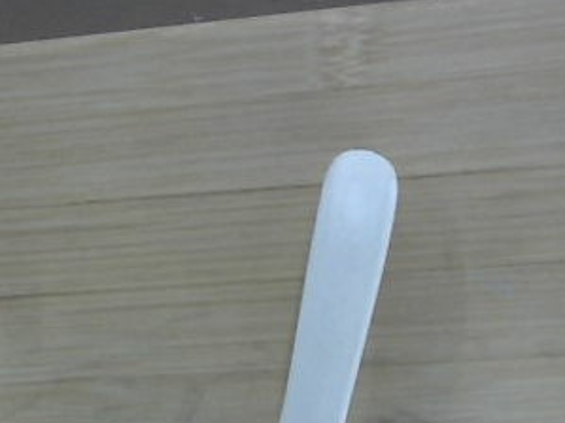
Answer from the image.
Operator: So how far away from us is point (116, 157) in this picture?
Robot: 21.2 centimetres.
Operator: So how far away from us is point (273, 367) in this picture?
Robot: 21.7 centimetres.
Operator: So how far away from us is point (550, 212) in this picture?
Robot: 20.9 centimetres.
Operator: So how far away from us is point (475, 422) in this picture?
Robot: 21.6 centimetres.
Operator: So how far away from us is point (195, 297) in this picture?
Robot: 21.5 centimetres.
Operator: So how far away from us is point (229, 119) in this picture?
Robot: 21.0 centimetres.
